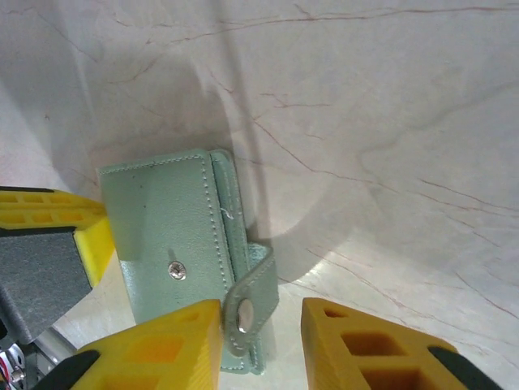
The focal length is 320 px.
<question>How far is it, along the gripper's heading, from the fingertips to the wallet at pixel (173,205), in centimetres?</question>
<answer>5.4</answer>
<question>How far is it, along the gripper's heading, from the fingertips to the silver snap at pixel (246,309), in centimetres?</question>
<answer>1.3</answer>
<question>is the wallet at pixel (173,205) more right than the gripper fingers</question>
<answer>no</answer>
